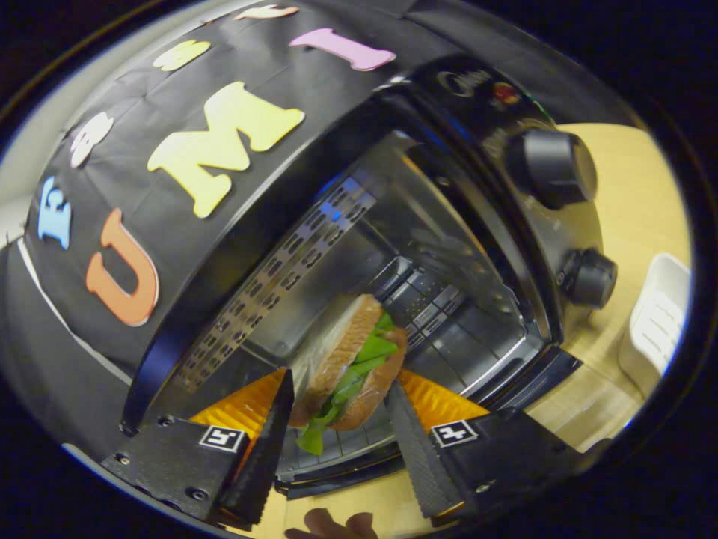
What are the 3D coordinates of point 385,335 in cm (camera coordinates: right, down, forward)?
(1.5, 4.0, 12.5)

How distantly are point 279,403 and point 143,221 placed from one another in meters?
0.641

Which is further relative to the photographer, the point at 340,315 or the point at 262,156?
the point at 262,156

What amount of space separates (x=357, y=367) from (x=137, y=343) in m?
0.768

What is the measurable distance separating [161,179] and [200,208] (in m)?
0.166

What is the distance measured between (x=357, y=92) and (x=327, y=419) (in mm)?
654

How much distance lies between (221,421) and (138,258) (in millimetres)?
652

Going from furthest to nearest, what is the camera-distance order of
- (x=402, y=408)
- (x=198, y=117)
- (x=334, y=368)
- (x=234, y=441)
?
1. (x=198, y=117)
2. (x=334, y=368)
3. (x=402, y=408)
4. (x=234, y=441)

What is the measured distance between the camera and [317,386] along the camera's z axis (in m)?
0.112

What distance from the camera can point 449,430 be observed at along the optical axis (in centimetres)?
5.9

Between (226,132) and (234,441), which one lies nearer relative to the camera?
(234,441)

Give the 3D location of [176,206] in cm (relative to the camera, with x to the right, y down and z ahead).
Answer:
(-42.8, -17.5, 43.7)

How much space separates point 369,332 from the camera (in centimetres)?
12.2

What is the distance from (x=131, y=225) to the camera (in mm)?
410

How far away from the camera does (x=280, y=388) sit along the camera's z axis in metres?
0.105

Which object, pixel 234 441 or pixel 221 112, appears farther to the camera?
pixel 221 112

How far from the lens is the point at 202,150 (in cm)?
41.6

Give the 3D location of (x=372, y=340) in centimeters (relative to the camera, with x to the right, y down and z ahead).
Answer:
(0.8, 4.2, 12.1)

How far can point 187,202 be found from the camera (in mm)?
442

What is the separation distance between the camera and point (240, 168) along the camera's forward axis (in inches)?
17.60

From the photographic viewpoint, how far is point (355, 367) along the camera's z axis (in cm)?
11.6

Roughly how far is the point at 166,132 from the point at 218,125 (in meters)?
0.170

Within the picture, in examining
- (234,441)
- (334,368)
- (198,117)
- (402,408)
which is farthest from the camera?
(198,117)
